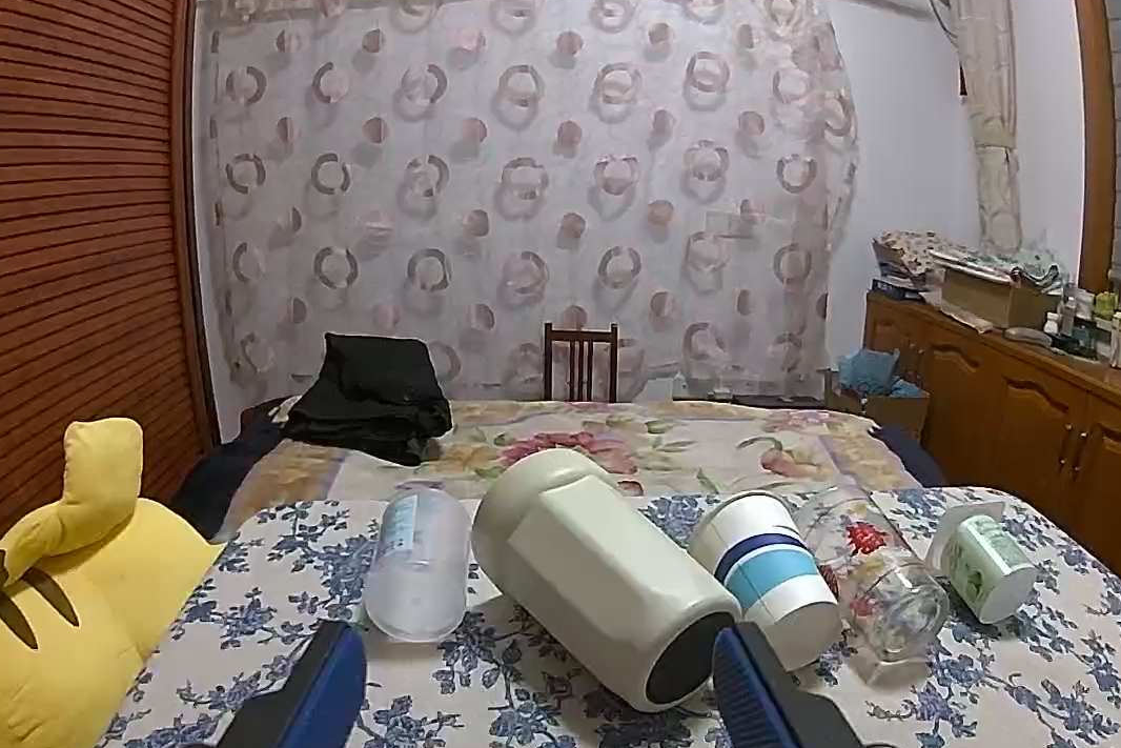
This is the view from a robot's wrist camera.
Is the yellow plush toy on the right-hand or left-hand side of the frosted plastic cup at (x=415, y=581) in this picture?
Left
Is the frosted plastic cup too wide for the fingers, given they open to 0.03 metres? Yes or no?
Yes
